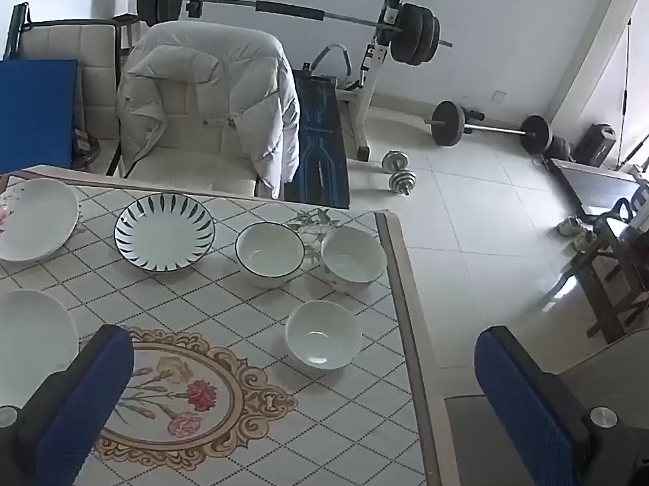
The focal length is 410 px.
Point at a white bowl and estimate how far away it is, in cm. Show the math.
Position in the image: (323, 336)
Opposite edges: (293, 310), (351, 359)
Apparent size = √((351 − 293)² + (359 − 310)²) = 76 px
True size ≈ 12.0 cm
Depth = focal length × true size / apparent size = 410 × 12.0 / 76 = 64.7 cm
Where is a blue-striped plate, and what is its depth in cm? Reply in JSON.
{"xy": [164, 231], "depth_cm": 72.0}
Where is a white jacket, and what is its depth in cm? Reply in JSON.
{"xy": [238, 72], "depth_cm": 116.3}
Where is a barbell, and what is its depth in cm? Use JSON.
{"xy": [448, 123], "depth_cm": 236.8}
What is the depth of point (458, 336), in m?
1.521
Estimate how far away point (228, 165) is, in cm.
132.6
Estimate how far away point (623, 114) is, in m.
2.522
